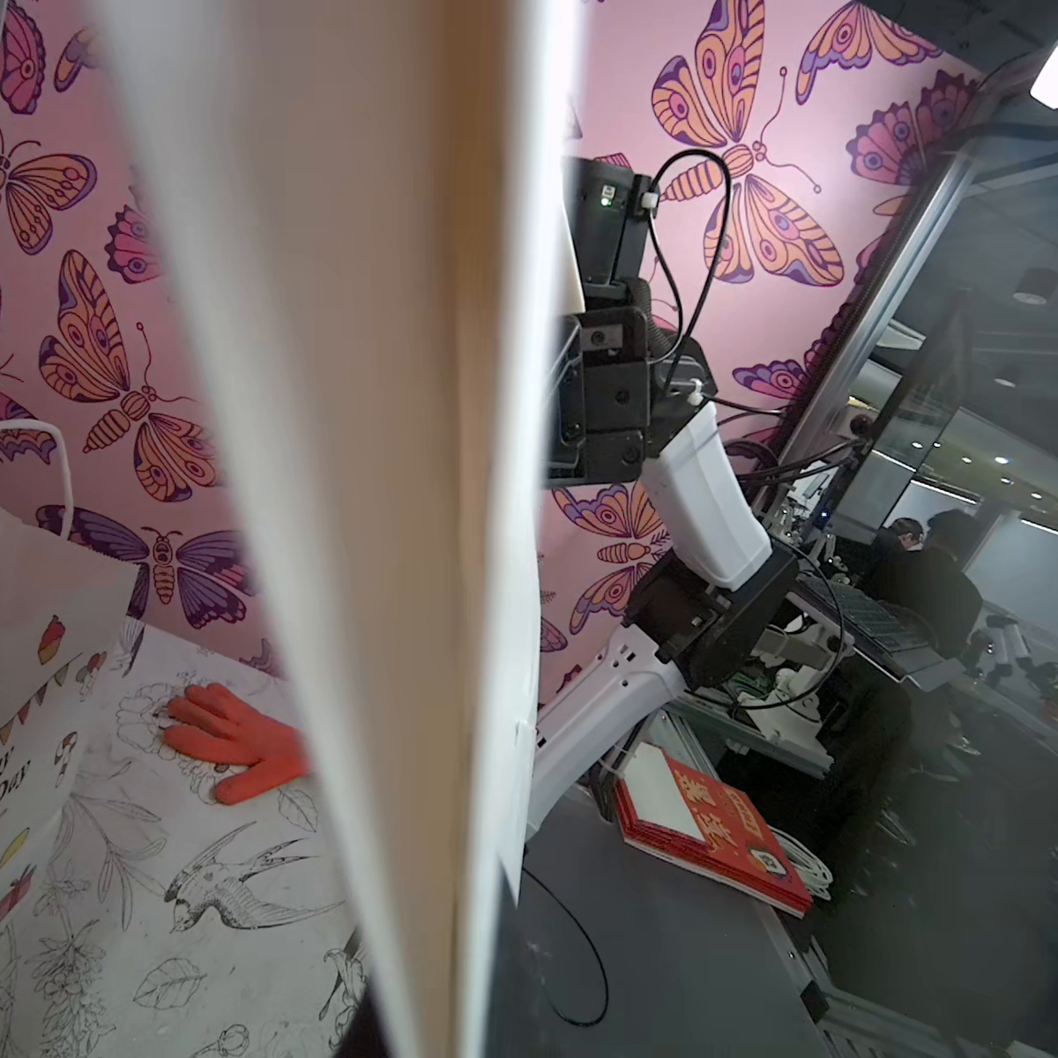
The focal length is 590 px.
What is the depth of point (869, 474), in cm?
56.8
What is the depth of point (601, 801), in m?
0.818
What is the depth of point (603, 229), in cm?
29.5
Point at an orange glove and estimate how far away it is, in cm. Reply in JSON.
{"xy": [221, 733], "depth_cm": 63.4}
